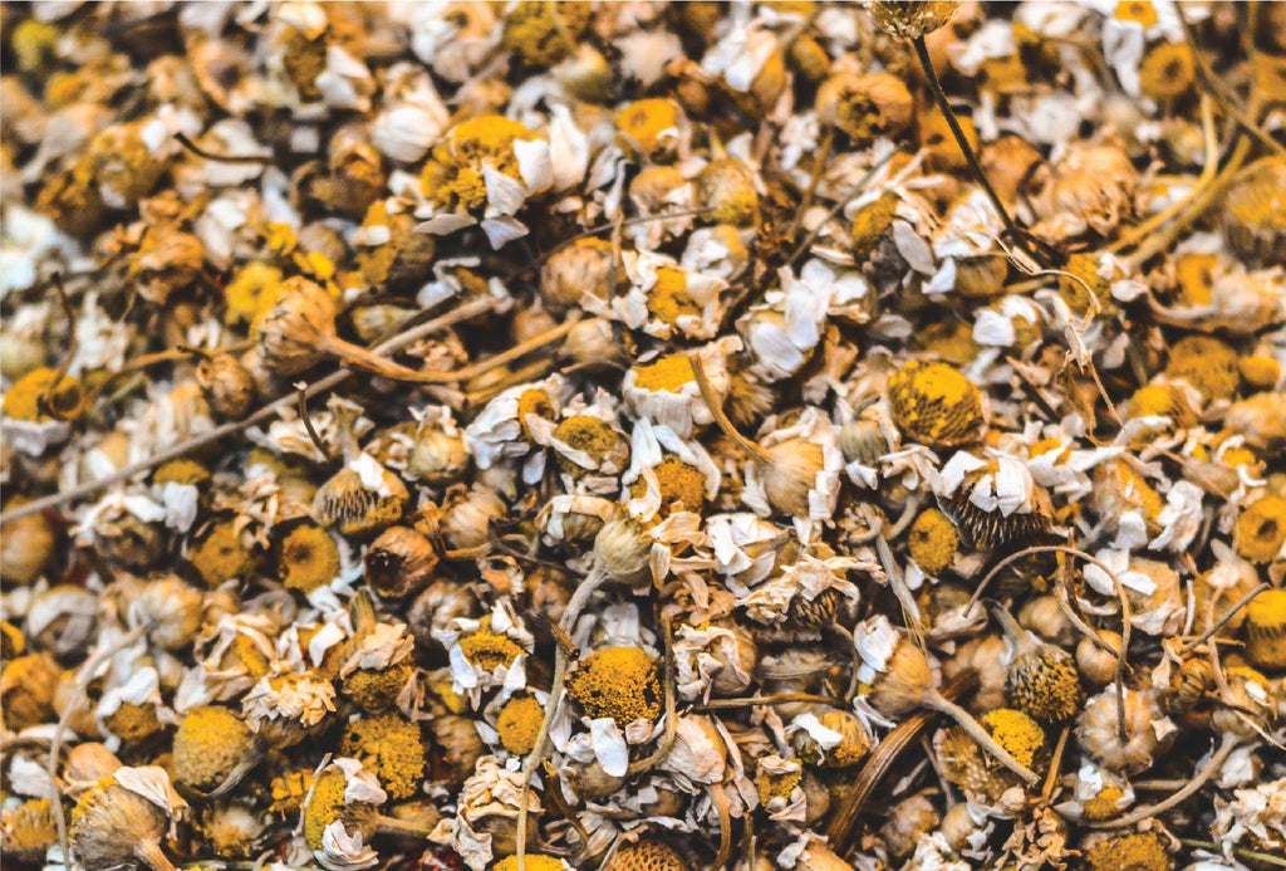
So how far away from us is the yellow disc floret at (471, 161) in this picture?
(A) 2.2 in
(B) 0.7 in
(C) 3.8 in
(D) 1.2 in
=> (C)
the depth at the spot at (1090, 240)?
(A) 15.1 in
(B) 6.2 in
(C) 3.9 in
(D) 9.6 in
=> (C)
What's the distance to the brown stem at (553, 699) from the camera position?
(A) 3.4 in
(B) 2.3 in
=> (A)
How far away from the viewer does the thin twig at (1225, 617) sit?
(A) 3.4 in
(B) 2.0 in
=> (A)
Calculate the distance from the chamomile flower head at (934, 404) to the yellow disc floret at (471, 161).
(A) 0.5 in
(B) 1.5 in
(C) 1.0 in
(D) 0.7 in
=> (B)
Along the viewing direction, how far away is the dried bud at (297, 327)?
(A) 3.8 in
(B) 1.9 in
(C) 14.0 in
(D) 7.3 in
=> (A)
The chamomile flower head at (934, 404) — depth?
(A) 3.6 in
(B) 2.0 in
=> (A)
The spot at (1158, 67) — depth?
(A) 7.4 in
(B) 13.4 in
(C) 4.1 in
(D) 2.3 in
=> (C)
